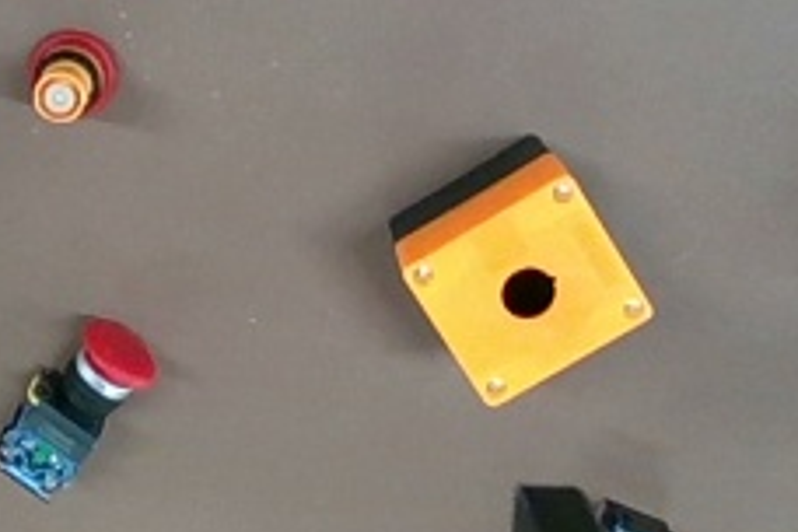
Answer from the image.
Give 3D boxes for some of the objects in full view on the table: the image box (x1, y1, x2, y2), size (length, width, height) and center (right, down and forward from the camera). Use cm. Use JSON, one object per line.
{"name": "yellow block", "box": [388, 136, 654, 406], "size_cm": [8.2, 7.7, 6.3], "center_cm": [4.5, -0.5, 58.8]}
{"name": "small toy figure", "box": [28, 28, 122, 122], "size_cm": [3.5, 2.9, 4.5], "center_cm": [-13.6, -8.0, 55.0]}

